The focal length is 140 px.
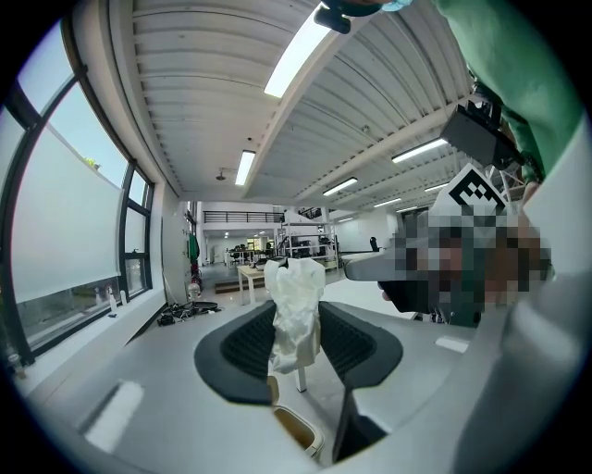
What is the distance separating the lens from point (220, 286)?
3.293 m

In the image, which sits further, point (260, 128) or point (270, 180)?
point (270, 180)

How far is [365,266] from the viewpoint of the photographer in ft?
0.426

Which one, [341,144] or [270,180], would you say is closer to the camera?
[341,144]

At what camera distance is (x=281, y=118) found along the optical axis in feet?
4.884

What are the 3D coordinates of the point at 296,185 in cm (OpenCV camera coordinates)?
(4.3, -149.5, 403.0)

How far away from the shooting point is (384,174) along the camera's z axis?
11.288 ft

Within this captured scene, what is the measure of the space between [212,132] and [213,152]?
0.506 meters

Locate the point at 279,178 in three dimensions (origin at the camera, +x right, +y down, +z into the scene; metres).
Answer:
(-0.398, -1.505, 3.492)

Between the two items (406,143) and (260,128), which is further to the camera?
(406,143)

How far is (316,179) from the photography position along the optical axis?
3.721 metres

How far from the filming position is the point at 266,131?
186.2 cm

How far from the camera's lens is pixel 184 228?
2.533m

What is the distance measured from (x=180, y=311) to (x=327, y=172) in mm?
4256

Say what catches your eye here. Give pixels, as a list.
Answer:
- crumpled white paper wad (296, 286)

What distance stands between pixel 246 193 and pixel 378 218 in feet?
15.670

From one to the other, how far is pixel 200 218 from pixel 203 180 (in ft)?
8.062

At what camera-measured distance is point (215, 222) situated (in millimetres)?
4864
